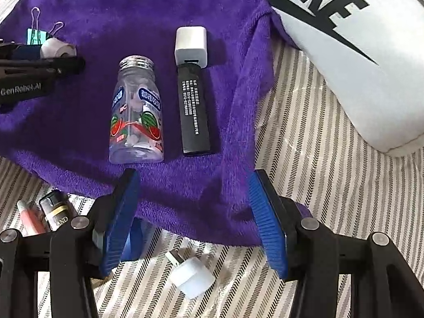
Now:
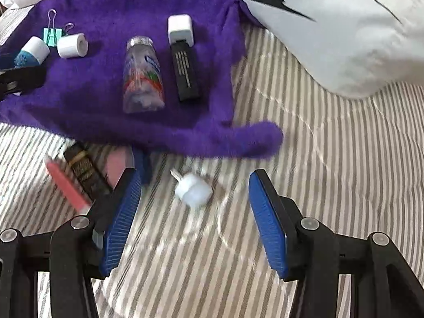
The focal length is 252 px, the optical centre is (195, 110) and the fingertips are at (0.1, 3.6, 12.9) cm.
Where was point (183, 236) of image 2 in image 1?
out of view
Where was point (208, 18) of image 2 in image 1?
[228, 31]
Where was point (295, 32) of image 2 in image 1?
[345, 68]
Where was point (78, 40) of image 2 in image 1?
[60, 52]
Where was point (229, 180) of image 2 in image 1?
[237, 263]
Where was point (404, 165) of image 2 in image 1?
out of view
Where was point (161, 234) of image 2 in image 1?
[151, 312]
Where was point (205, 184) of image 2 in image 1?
[207, 272]
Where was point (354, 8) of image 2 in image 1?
out of view
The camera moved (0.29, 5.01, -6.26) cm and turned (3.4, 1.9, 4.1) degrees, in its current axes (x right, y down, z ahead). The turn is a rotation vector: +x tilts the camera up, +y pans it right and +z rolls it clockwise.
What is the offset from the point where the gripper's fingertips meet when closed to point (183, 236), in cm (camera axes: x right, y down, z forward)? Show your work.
Same point in image 1: out of view, so can't triangulate
Estimated depth ≈ 17.9 cm
Right of the camera ≈ -0.9 cm
Down from the camera ≈ 9.9 cm
From the fingertips = (right, down, depth) - fingertips = (-0.9, 9.9, 17.9) - (0.1, 3.6, 12.9) = (-1.0, 6.3, 5.0) cm
If I closed now, would that point be between the fingertips? no
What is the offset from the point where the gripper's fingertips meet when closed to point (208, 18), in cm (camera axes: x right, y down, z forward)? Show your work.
Same point in image 1: (228, 31)
Lens distortion: small
Corrected for the turn = (228, 31) rotated by (-3.4, -1.9, -4.1) degrees = (214, 46)
Parallax in y = 46 - 18 = 28 px
Pixels from centre = 46 - 110 = -64 px
Depth = (focal length · move down - pixels from centre · move ahead) / parallax = (252 · 5.01 - (-64) · (-6.26)) / 28 = (1262.52 - 400.64) / 28 = 861.88 / 28 = 30.8 cm
Right of the camera ≈ 1.6 cm
Down from the camera ≈ -11.8 cm
From the fingertips = (right, down, depth) - fingertips = (1.6, -11.8, 30.8) - (0.1, 3.6, 12.9) = (1.5, -15.4, 17.9) cm
If I closed now, would that point be between the fingertips? no
